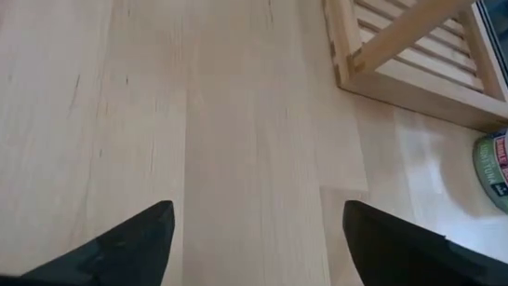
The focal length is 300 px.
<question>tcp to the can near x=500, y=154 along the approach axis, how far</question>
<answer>~17.6 cm</answer>
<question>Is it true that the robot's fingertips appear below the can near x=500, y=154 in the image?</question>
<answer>yes</answer>
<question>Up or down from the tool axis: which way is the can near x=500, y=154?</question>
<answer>down</answer>
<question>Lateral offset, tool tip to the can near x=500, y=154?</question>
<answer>24.6 cm to the right</answer>
